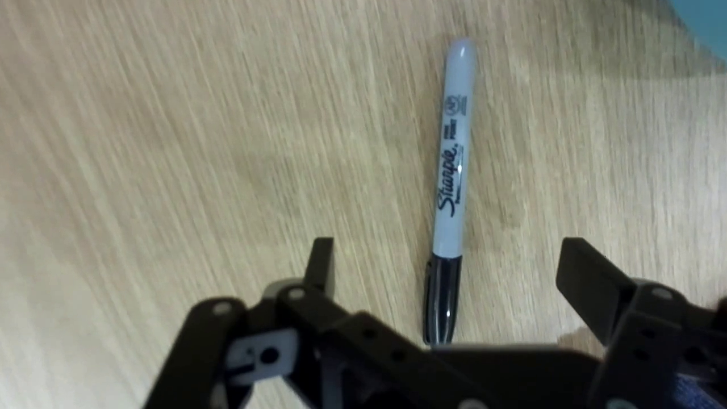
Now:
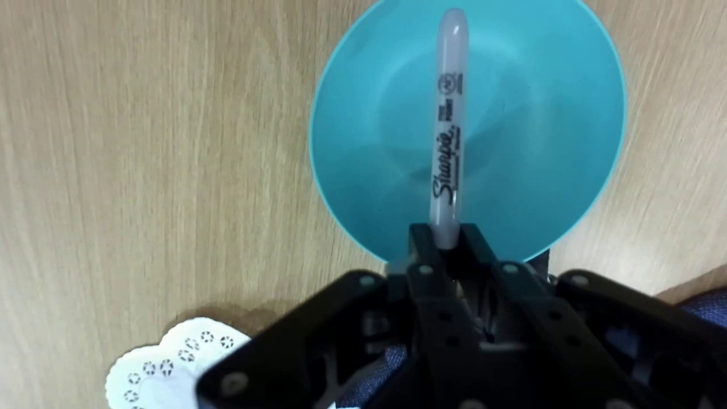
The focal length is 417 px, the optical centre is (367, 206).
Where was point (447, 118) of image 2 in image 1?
moved
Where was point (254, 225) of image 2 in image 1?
[508, 217]
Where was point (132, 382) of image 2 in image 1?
out of view
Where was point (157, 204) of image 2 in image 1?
[347, 237]
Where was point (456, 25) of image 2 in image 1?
moved
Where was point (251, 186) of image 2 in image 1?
[488, 150]
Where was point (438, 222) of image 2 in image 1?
moved
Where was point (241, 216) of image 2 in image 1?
[484, 210]
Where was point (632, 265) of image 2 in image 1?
out of view
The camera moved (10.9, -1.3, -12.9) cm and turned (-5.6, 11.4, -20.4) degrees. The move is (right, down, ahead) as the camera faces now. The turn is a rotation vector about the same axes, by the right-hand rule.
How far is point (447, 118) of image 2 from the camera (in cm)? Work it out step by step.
In image 1: it moved, so can't triangulate
Depth ≈ 14.5 cm
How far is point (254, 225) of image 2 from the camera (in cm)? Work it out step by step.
In image 1: (508, 217)
Lens distortion: small
Without the rotation = (508, 217) rotated by (5.6, -11.4, 20.4) degrees = (417, 209)
Parallax in x = 417 - 254 = 163 px
Pixels from centre = 417 - 367 = 50 px
Depth = (focal length · move right - pixels from centre · move ahead) / parallax = (417 · 10.9 - 50 · (-12.9)) / 163 = (4545.3 - (-645)) / 163 = 5190.3 / 163 = 31.8 cm
